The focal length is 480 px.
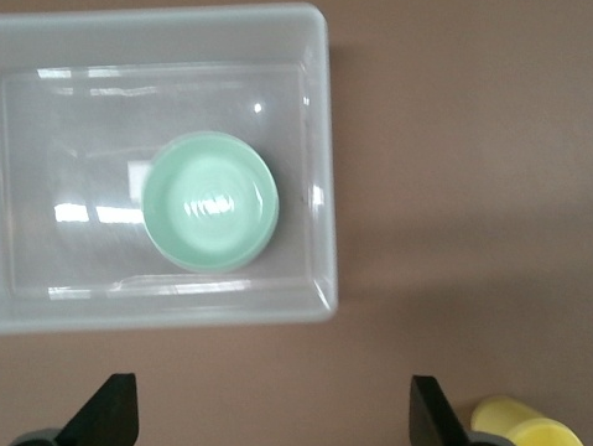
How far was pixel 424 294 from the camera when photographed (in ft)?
1.540

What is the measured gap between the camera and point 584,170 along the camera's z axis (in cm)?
47.0

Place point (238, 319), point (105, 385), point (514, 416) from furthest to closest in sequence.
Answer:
1. point (514, 416)
2. point (238, 319)
3. point (105, 385)

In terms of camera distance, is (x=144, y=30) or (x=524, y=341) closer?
(x=144, y=30)

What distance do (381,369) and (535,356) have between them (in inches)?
6.09

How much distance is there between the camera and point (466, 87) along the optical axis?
467 mm

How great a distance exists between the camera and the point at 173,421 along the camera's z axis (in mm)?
468

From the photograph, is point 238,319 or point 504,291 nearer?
point 238,319

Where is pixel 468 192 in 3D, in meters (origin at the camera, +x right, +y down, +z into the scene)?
(0.169, -0.030, 0.469)

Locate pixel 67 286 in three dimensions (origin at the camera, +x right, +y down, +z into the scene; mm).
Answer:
(-222, 62, 466)

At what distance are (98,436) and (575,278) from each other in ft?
1.568

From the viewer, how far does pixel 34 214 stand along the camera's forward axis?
464 mm

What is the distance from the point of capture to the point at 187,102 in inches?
18.25

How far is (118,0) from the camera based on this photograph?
463 millimetres

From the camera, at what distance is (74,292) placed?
0.466 metres

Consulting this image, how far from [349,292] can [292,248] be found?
0.071 meters

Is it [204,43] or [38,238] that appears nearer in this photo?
[204,43]

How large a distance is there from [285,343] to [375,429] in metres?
0.124

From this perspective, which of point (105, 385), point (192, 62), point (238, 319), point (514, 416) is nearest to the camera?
point (105, 385)

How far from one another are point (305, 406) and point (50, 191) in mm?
324

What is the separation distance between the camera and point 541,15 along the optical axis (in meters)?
0.467

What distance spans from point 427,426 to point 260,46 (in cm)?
36.8

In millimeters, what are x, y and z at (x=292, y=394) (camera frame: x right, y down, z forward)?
(-4, 168, 469)
